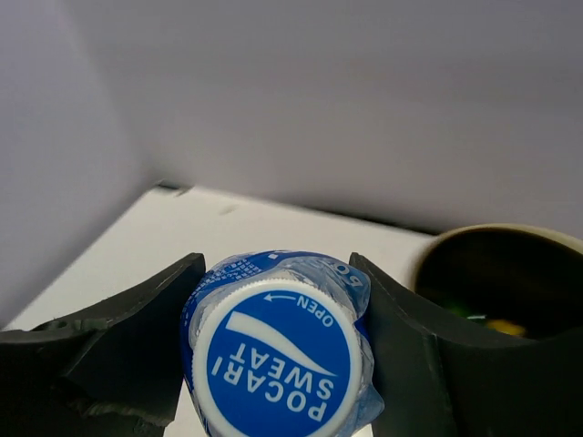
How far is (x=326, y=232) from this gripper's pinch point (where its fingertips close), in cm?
64.7

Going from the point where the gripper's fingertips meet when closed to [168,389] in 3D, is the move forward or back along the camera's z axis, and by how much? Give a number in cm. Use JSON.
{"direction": "back", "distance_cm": 3.9}

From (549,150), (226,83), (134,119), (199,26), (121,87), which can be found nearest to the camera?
(549,150)

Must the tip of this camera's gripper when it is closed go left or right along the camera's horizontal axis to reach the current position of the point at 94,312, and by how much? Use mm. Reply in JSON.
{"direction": "left", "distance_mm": 41}

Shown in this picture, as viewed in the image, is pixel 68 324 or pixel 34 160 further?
pixel 34 160

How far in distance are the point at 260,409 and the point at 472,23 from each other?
562mm

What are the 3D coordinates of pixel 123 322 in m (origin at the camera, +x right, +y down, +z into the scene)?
(-0.038, 0.022, 0.080)

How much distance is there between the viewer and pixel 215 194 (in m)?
0.943

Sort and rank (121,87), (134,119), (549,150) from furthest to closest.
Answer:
(134,119), (121,87), (549,150)

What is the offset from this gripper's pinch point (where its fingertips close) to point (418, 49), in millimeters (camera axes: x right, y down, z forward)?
(195, -276, 376)

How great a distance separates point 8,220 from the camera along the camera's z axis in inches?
28.27

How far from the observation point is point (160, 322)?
103 millimetres

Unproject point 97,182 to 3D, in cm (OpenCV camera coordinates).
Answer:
(-48.5, -10.3, 88.2)

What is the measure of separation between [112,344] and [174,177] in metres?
0.967

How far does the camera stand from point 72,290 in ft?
2.506

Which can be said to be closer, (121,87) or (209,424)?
(209,424)

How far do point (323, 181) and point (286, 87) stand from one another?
218 mm

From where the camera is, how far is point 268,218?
0.850 m

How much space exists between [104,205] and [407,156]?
2.450 feet

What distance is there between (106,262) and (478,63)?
82.3 centimetres

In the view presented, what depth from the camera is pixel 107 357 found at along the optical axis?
0.240ft

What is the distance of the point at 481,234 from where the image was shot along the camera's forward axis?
0.413 meters

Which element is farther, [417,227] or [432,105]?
[417,227]

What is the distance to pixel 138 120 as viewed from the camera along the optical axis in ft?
2.906

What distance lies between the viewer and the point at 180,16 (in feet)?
2.125

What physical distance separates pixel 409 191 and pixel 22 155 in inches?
31.03

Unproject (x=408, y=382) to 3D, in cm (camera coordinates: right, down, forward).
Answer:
(2.5, 3.5, 7.7)
